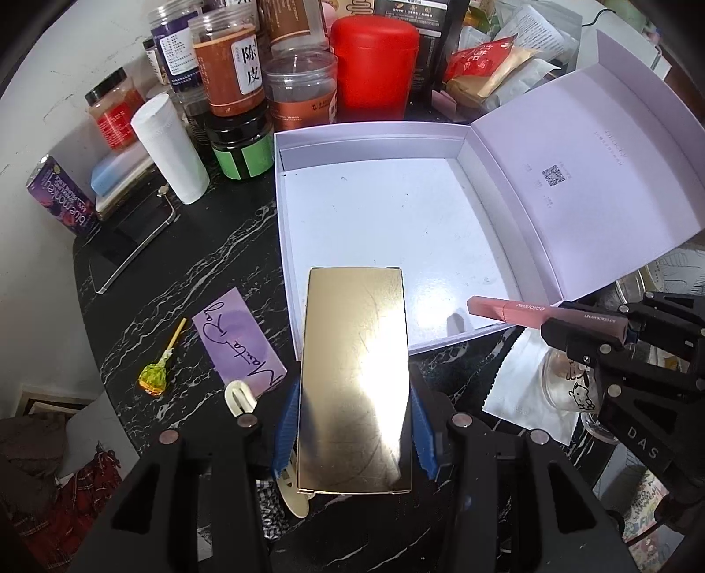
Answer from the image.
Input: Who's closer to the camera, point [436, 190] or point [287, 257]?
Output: Looks like point [287, 257].
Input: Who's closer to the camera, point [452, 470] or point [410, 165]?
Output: Looks like point [452, 470].
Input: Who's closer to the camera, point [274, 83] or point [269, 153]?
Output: Looks like point [274, 83].
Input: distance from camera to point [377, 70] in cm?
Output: Looks like 21.5 cm.
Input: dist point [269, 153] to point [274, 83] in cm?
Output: The distance is about 8.1 cm.
